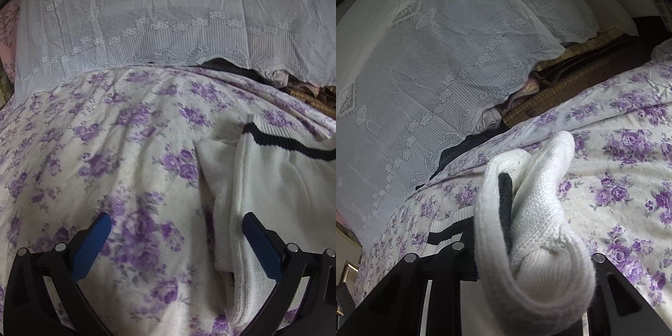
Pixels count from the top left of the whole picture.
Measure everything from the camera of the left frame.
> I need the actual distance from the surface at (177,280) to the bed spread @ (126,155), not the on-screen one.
~12.6 centimetres
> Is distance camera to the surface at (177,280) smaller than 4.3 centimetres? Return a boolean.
False
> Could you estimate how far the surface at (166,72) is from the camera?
~32.8 centimetres
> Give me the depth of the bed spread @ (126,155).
~16.3 centimetres
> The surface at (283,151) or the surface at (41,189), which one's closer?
The surface at (41,189)
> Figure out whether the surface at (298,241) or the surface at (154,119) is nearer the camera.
The surface at (298,241)
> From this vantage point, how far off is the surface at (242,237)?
~10.0 centimetres
